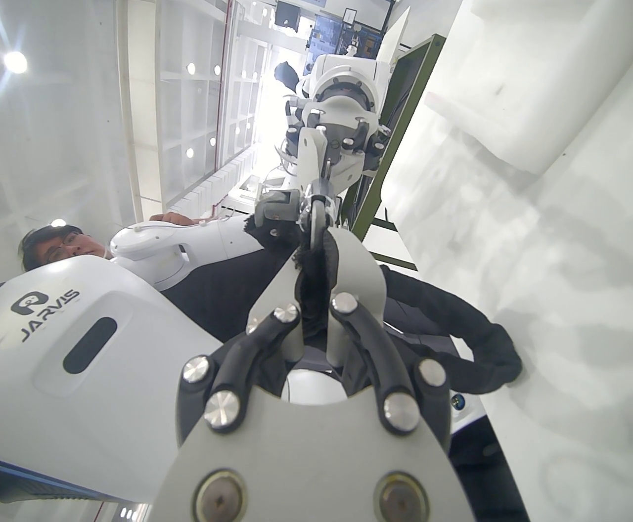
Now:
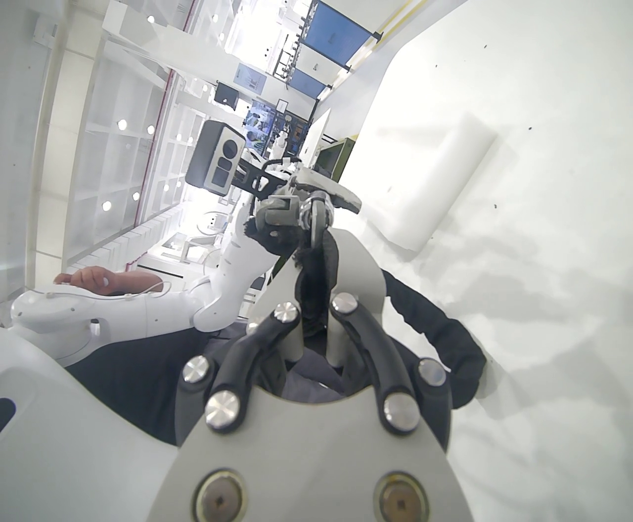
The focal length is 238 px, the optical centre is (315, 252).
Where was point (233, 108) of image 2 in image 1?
[295, 30]
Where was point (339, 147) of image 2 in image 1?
[424, 48]
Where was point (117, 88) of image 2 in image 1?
[181, 29]
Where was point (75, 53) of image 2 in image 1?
[137, 1]
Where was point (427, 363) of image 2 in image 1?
on the gripper
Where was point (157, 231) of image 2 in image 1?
[234, 174]
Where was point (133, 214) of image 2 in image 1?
[213, 159]
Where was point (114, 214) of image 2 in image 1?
[197, 160]
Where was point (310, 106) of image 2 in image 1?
[384, 11]
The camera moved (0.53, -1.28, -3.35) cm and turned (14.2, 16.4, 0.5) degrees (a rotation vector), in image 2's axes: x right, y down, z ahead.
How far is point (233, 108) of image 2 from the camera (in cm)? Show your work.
Match in image 1: (295, 30)
Lens distortion: too large to triangulate
Estimated depth ≈ 490.4 cm
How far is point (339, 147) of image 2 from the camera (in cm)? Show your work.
Match in image 1: (424, 48)
Lens distortion: too large to triangulate
Estimated depth ≈ 82.1 cm
